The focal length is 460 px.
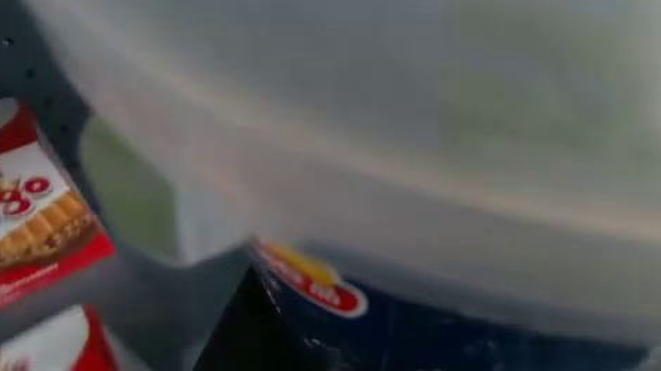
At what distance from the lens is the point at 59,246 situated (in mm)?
356

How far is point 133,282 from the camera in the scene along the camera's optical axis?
0.379 m

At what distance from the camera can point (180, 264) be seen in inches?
15.38

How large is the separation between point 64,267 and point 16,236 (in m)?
0.056

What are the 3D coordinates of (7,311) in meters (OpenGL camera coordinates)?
(-0.240, -0.095, -0.361)

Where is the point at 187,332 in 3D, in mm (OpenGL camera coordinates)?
(-107, -111, -353)

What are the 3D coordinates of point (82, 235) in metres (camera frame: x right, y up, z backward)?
(-0.186, -0.038, -0.364)

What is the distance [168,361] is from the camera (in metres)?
0.339

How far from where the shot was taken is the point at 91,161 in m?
0.399

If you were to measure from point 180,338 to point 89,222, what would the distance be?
0.361 ft

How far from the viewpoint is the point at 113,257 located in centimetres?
39.3

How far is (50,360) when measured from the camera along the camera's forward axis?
0.202 m

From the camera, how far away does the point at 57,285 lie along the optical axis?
0.376 meters

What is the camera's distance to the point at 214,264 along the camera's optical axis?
0.390 m

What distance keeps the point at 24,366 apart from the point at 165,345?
0.503 ft

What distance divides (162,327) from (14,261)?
11.0 centimetres
